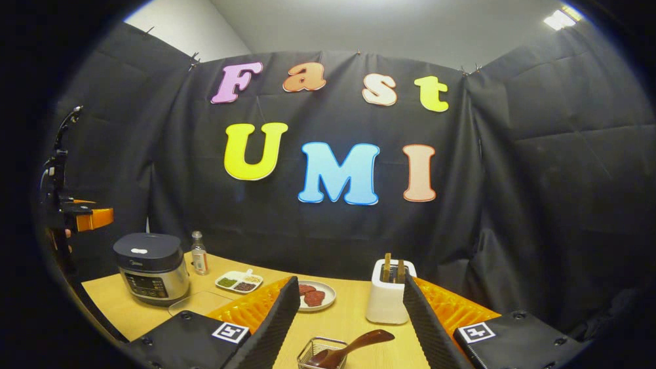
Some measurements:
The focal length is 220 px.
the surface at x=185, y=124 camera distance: 0.96 metres
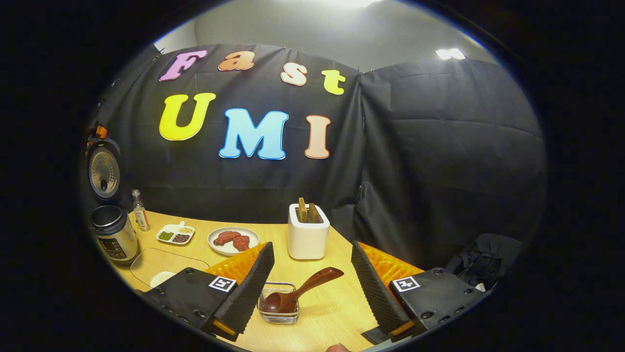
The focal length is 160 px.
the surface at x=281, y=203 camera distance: 0.86 metres
